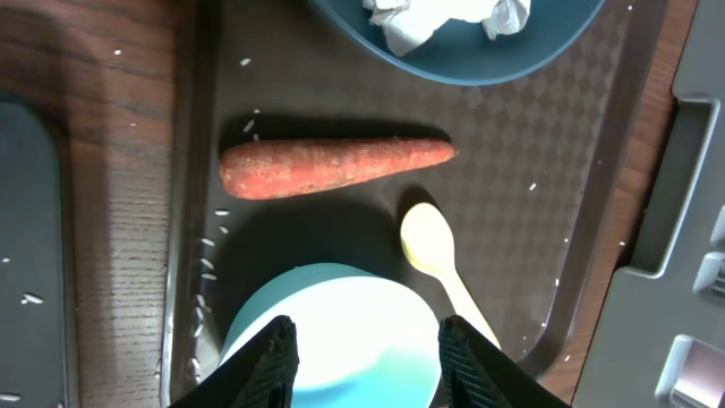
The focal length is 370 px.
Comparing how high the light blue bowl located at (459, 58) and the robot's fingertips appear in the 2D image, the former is higher.
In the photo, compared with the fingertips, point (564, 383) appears lower.
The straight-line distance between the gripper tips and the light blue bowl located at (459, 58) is 14.4 centimeters.
